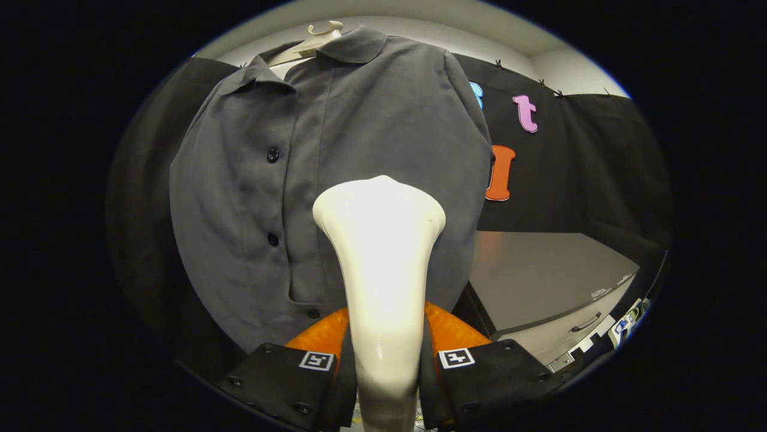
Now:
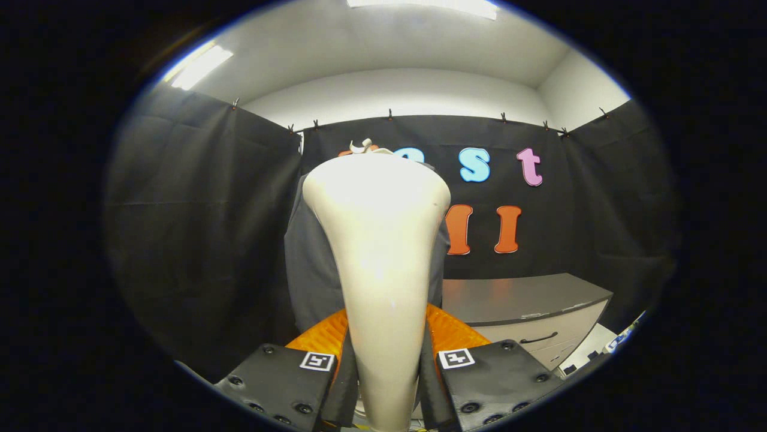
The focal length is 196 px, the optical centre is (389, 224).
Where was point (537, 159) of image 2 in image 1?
[533, 108]
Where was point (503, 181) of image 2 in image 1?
[496, 120]
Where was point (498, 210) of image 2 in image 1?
[492, 148]
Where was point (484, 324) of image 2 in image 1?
[541, 309]
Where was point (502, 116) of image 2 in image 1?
[497, 62]
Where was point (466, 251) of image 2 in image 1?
hidden
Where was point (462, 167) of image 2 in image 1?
hidden
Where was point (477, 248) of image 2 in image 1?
hidden
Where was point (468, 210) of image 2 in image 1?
hidden
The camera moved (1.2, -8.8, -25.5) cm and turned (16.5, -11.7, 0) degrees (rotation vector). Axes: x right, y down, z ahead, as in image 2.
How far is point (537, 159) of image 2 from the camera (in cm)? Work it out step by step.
Match in image 1: (533, 108)
Lens distortion: too large to triangulate
Estimated depth ≈ 97.2 cm
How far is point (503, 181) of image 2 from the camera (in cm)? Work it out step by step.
Match in image 1: (496, 120)
Lens distortion: too large to triangulate
Estimated depth ≈ 101.6 cm
